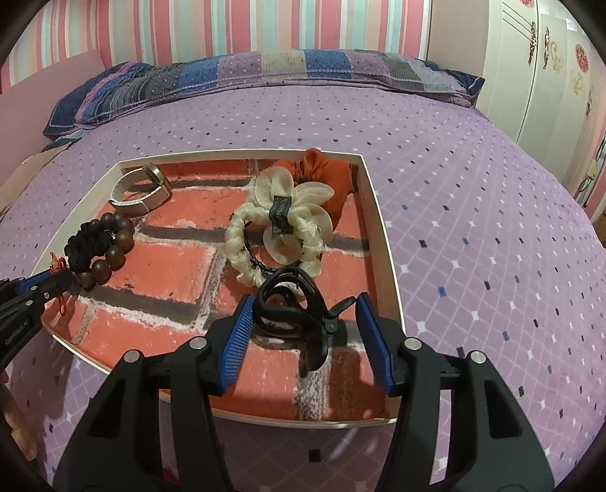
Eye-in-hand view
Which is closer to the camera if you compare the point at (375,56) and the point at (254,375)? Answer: The point at (254,375)
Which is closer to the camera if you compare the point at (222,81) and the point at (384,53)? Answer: The point at (222,81)
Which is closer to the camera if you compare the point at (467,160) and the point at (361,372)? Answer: The point at (361,372)
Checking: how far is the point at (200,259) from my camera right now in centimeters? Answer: 18.0 cm
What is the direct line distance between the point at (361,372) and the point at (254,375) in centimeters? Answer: 6.5 cm
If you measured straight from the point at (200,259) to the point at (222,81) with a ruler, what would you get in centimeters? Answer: 80.6 cm
